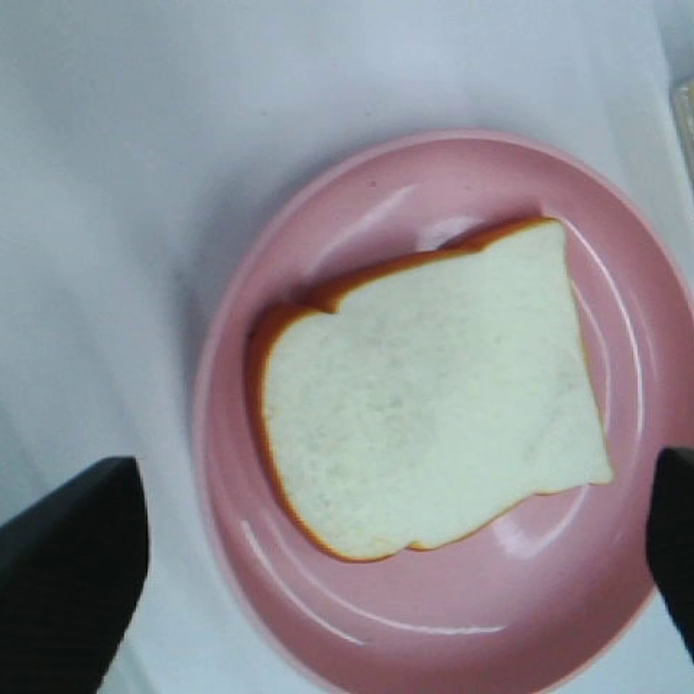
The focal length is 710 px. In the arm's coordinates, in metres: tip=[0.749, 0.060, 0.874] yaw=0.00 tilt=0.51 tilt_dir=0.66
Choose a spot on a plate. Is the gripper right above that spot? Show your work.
Plate: at (500, 610)
Going straight down, the gripper lands at: (235, 387)
Offset right in the picture: about 0.111 m
Offset up in the picture: about -0.099 m
Picture right, in the arm's axes = (cos(yaw), sin(yaw)) = (cos(0.00), sin(0.00)) = (1.000, 0.000)
Picture up, in the arm's axes = (-sin(yaw), cos(yaw)) = (0.000, 1.000)
Move = offset right * picture right + offset up * picture up = 0.111 * (1.000, 0.000) + (-0.099) * (0.000, 1.000) = (0.111, -0.099) m
New position = tip + move = (0.749, 0.060) + (0.111, -0.099) = (0.860, -0.039) m
Distance to move = sqrt(0.111^2 + (-0.099)^2) = 0.149 m
Lined up (within 0.02 m)? 0.149 >= 0.02, so no
